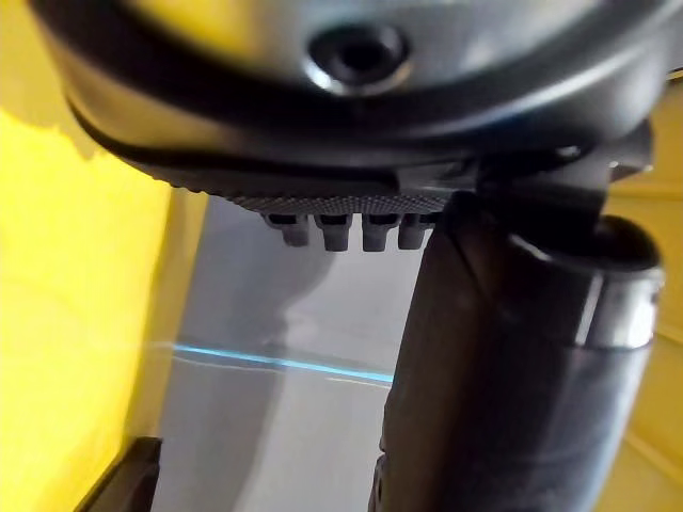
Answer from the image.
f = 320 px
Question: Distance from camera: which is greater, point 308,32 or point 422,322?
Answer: point 422,322

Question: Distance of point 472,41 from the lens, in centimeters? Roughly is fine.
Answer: 4 cm

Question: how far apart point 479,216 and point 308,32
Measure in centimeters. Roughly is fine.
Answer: 4 cm

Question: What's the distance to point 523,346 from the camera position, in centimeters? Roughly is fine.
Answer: 5 cm

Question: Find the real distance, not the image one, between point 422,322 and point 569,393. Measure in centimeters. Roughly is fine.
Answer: 3 cm

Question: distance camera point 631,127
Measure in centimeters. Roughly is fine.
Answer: 5 cm

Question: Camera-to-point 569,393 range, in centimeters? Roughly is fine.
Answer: 5 cm

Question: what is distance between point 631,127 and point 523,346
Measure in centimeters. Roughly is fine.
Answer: 4 cm

